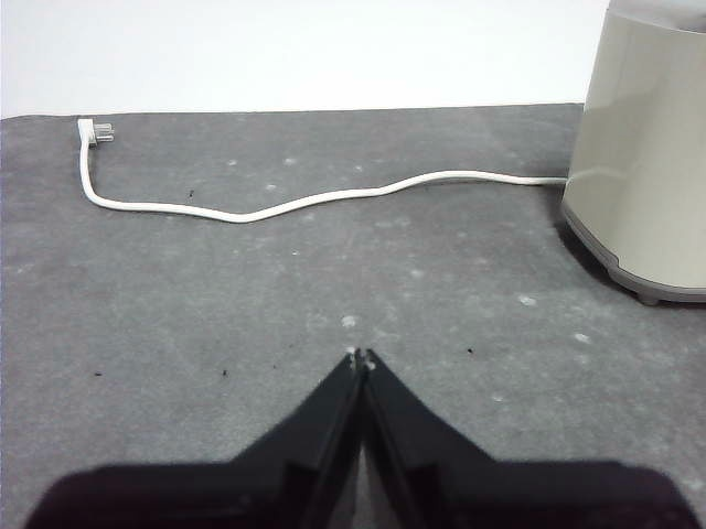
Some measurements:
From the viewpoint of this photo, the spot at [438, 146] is 0.61 m away.
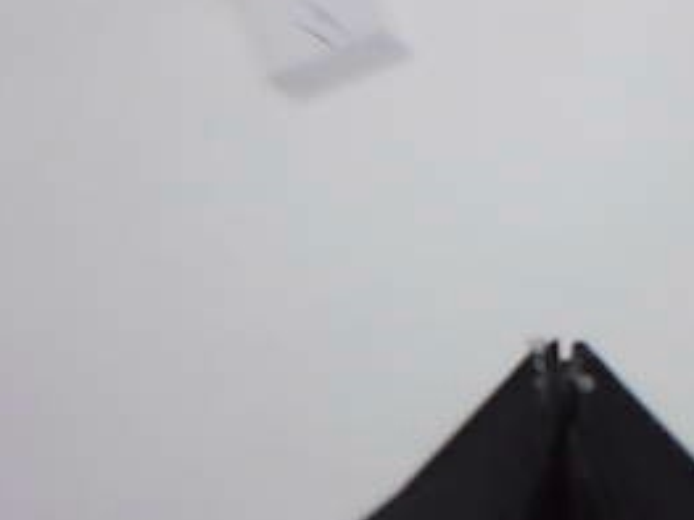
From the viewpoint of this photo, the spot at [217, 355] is 0.83 m away.
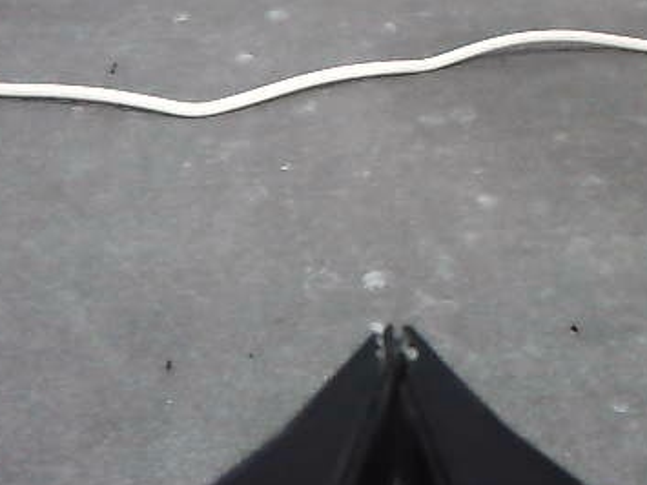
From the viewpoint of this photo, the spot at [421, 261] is 0.34 m away.
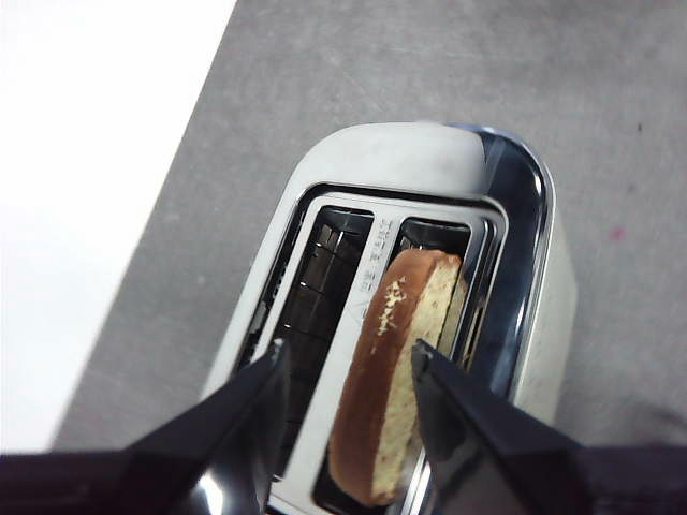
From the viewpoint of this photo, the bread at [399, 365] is 0.18 m away.
